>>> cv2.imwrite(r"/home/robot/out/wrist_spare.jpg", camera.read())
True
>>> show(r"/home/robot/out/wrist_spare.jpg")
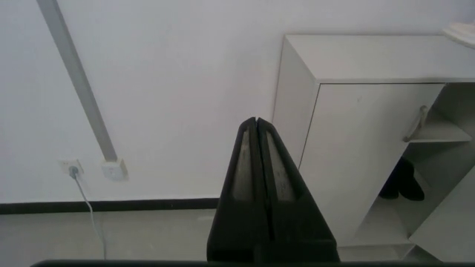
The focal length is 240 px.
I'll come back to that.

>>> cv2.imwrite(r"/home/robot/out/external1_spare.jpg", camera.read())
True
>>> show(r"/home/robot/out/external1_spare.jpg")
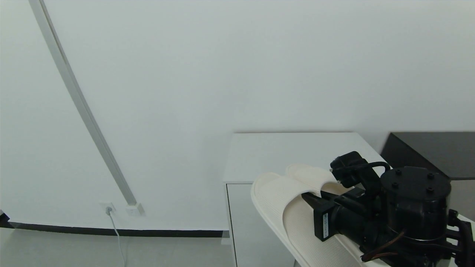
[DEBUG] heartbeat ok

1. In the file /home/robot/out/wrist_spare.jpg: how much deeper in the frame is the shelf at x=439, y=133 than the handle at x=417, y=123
roughly 140 millimetres
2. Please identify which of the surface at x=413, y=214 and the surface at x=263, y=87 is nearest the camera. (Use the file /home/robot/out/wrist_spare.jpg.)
the surface at x=263, y=87
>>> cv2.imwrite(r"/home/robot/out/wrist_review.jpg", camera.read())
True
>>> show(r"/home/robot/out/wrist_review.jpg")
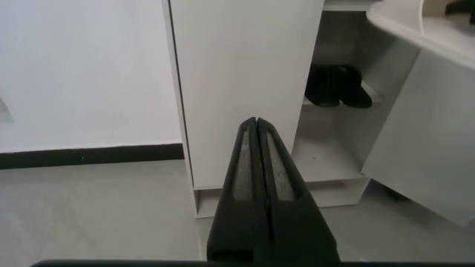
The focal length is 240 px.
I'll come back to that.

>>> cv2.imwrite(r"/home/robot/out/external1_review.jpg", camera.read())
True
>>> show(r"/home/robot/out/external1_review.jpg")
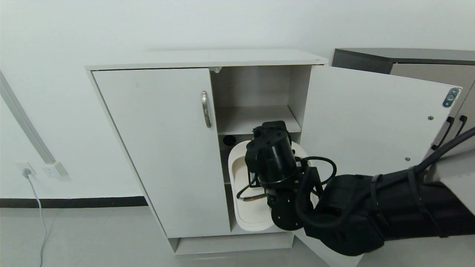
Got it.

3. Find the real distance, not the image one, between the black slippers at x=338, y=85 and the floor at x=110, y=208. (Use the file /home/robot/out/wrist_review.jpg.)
roughly 727 millimetres
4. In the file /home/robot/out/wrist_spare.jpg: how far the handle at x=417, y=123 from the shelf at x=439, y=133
roughly 215 millimetres
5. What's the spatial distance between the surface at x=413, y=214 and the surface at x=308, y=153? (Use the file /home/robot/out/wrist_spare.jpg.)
roughly 609 millimetres
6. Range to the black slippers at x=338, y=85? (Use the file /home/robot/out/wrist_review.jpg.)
roughly 604 millimetres
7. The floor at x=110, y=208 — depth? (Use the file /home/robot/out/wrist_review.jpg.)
roughly 722 millimetres
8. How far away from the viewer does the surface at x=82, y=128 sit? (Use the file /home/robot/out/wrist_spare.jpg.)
roughly 751 millimetres
